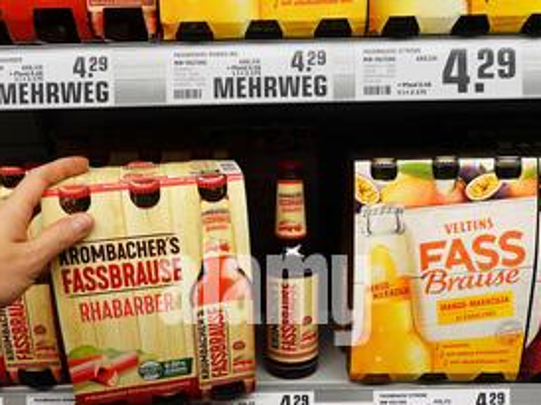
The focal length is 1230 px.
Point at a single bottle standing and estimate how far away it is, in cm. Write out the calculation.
Position in the image: (291, 285)
Edge pixels: (291, 161), (293, 378)
Size in pixels = √((293 - 291)² + (378 - 161)²) = 217 px
Actual size ≈ 24.1 cm
Distance = focal length × actual size / size in pixels = 1230 × 24.1 / 217 = 136.6 cm
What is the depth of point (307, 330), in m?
1.389
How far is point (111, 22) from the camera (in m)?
1.326
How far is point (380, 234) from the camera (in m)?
1.351
